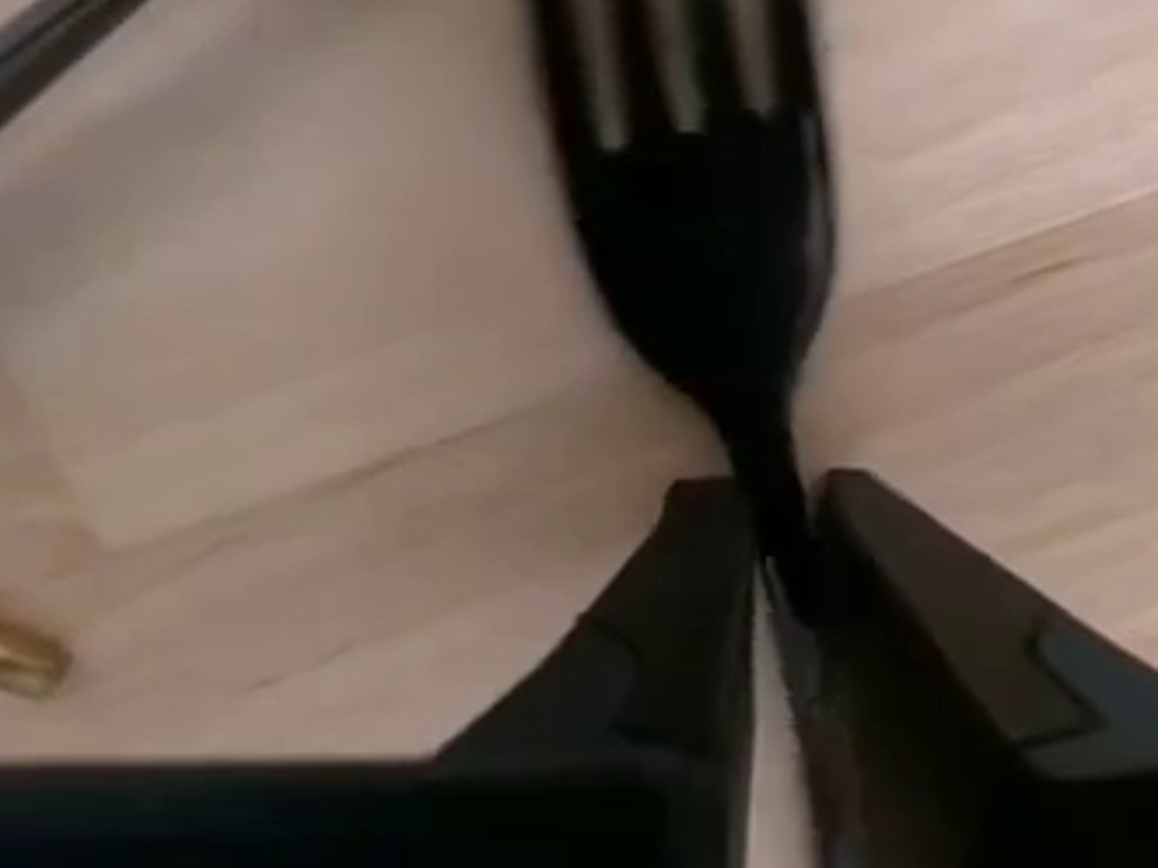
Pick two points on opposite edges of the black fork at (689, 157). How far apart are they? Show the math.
Physical span ≈ 2.2 cm
Edges: (564, 174), (824, 139)
Span in pixels = √((824 - 564)² + (174 - 139)²) = 262 px
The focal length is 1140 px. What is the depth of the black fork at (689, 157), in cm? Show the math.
Distance from the camera = focal length × physical span / span in pixels = 1140 × 2.2 / 262 = 9.6 cm
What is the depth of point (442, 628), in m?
0.107
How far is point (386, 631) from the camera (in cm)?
10.6
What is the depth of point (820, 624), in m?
0.098
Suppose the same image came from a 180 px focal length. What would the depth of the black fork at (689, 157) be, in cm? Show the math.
Distance from the camera = focal length × physical span / span in pixels = 180 × 2.2 / 262 = 1.5 cm
